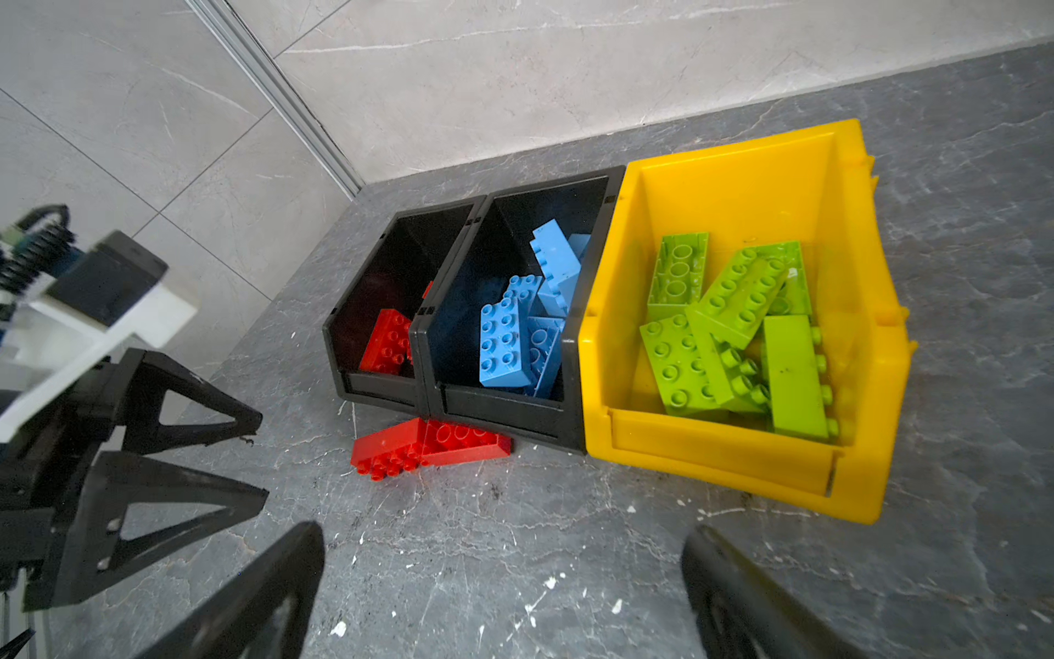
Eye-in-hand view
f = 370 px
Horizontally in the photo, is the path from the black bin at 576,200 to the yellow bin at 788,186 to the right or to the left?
right
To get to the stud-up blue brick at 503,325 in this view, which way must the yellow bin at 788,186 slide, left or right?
left
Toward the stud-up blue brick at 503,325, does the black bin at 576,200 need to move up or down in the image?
down
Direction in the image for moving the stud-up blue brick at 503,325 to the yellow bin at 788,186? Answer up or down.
up
